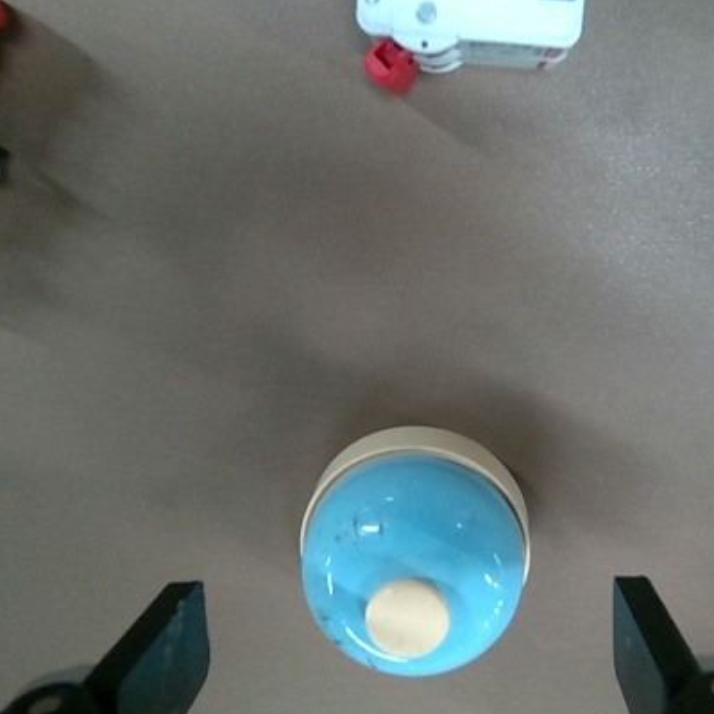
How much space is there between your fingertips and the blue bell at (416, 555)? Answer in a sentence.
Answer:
Measured at the fingertips, my distance to the blue bell at (416, 555) is 0.9 centimetres.
